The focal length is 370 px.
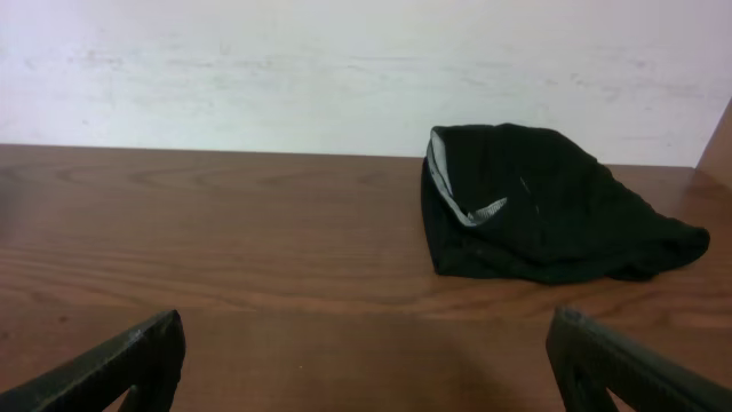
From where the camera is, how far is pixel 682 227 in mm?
371

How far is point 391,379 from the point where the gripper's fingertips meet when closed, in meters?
0.20

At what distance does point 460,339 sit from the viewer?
0.30 metres

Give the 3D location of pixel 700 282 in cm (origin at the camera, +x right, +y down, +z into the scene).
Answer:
(33.8, 7.8, 36.8)

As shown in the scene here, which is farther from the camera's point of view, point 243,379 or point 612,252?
point 612,252

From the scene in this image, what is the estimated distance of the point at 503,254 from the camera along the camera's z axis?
0.36 m

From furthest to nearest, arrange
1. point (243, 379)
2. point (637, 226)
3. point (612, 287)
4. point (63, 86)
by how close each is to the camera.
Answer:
point (63, 86) > point (637, 226) > point (612, 287) > point (243, 379)

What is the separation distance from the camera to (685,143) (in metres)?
0.60

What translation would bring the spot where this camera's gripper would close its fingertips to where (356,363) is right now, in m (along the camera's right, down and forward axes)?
(-0.005, 0.085, 0.184)

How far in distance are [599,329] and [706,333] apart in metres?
0.34

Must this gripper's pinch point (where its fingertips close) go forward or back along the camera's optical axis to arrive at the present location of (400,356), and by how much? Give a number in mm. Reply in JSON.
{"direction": "forward", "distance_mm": 191}

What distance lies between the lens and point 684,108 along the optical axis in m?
0.57

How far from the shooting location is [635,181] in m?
0.56

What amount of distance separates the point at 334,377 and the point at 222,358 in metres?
0.09

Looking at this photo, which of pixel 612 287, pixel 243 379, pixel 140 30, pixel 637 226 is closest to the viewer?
pixel 243 379

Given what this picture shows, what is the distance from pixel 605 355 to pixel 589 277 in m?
0.34

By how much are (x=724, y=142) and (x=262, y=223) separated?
2.299 ft

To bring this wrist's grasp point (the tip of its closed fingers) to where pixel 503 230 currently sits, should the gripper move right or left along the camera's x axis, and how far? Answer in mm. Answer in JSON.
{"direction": "right", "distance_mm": 136}

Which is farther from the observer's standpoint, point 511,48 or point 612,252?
point 511,48

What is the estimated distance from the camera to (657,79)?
1.803ft

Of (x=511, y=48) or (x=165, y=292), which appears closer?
(x=165, y=292)

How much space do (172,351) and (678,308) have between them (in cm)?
42.0

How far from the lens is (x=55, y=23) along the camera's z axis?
0.53m

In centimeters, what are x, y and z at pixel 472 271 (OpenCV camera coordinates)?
(10.8, 6.6, 36.4)

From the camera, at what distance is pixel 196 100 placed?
0.58 m

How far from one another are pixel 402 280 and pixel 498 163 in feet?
0.75

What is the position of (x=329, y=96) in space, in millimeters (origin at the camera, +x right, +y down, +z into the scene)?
(-50, -166, 573)
